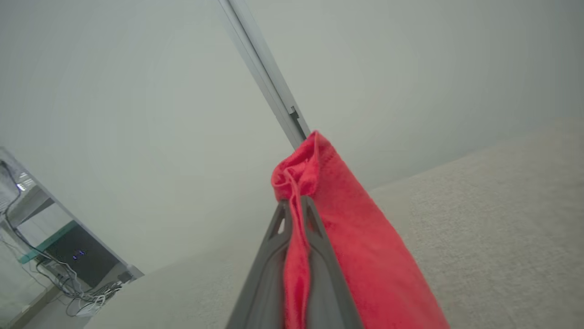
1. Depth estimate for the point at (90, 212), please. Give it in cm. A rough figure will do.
85 cm or so.
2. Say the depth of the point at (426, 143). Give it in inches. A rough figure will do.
About 22 in from the camera.
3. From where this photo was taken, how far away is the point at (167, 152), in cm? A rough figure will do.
It's roughly 69 cm from the lens.
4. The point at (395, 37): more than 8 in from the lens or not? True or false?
True.
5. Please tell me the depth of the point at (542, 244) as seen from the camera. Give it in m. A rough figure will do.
It's 0.17 m away.
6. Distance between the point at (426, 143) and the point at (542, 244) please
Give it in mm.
They're about 447 mm apart.
